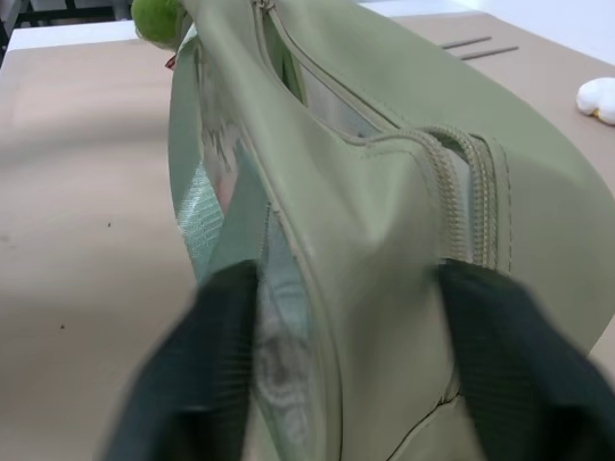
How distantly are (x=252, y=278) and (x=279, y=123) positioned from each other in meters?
0.04

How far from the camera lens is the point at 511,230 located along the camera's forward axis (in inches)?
4.39

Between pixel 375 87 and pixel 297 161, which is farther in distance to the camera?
pixel 375 87

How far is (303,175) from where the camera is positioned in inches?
3.78

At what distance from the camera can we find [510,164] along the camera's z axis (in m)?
0.11

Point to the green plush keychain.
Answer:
[165,8]

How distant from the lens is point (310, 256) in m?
0.08

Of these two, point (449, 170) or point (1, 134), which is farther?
point (1, 134)

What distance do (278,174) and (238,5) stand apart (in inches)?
3.92

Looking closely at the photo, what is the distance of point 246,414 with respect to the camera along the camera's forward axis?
7.3 cm

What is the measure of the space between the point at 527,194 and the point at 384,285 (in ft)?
0.17

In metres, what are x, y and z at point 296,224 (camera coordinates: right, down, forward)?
(-0.002, -0.001, 0.086)

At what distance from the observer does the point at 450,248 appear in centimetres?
10.4

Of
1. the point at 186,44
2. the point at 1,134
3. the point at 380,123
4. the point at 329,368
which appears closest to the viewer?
the point at 329,368

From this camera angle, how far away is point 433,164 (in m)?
0.10

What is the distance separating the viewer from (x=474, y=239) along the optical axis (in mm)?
107

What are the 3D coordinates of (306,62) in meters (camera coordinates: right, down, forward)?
(0.000, -0.065, 0.173)
